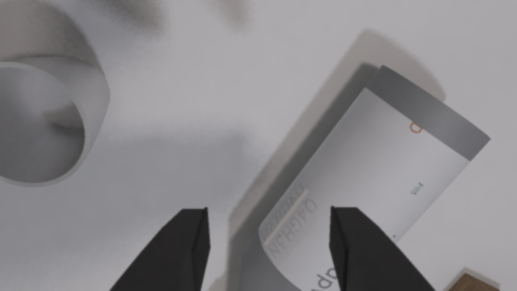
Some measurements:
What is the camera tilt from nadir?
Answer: Approximately 23 degrees
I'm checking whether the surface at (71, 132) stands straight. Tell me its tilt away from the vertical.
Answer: Approximately 10 degrees
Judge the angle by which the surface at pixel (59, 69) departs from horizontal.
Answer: Approximately 84 degrees
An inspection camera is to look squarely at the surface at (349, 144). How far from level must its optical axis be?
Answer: Approximately 24 degrees
